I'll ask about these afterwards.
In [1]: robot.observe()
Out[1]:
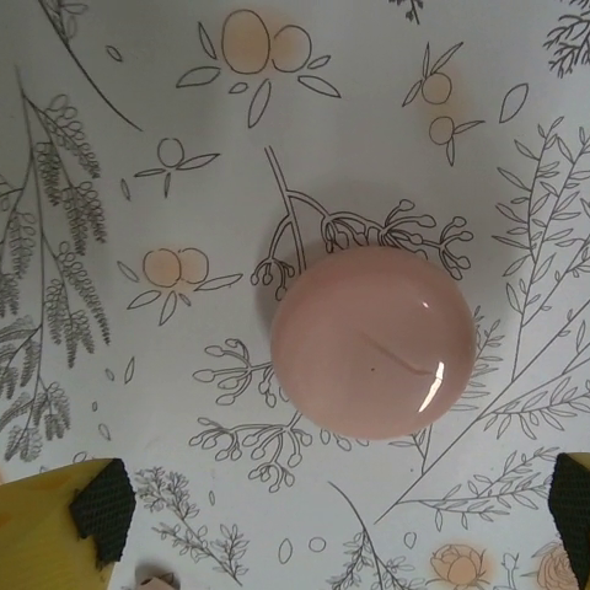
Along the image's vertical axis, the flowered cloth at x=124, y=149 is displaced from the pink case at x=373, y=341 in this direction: up.
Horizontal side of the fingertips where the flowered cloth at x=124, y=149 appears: left
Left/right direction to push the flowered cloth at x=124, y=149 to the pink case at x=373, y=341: right.
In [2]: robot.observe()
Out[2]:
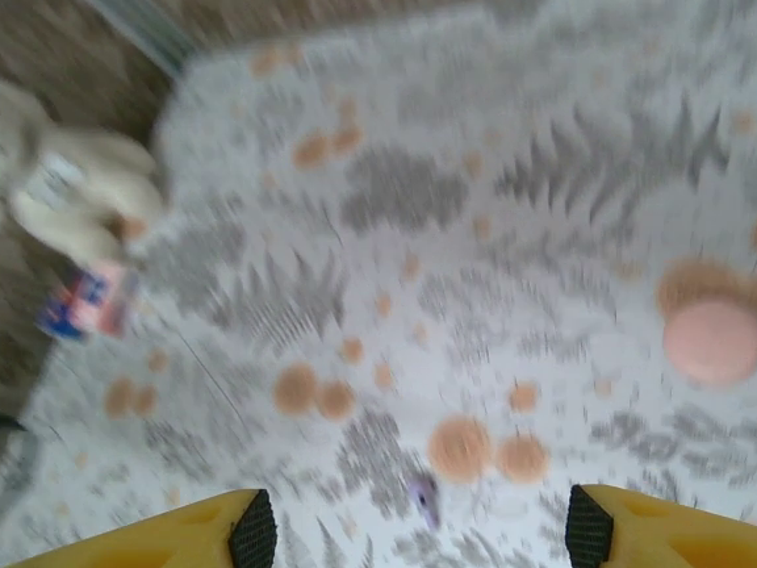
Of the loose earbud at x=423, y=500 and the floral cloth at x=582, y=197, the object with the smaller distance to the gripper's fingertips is the loose earbud.
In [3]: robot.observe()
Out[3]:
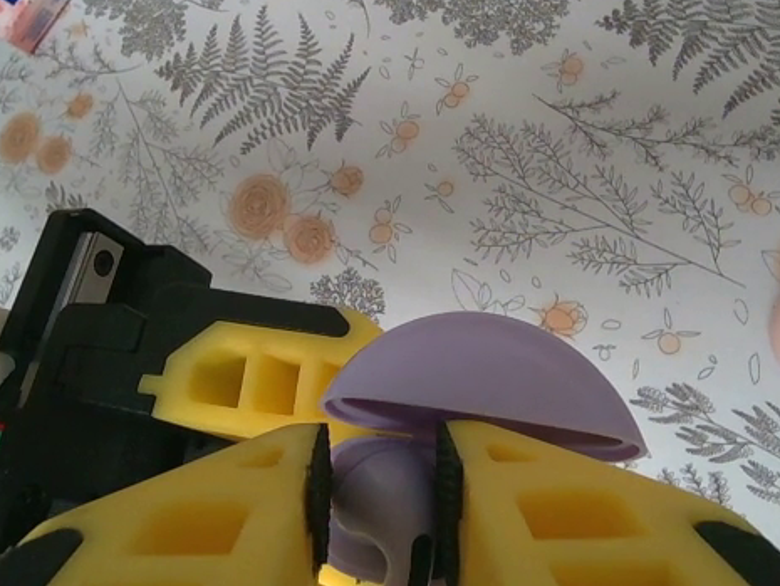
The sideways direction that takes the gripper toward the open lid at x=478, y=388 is right.
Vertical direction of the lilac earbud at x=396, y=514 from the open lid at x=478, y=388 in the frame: down
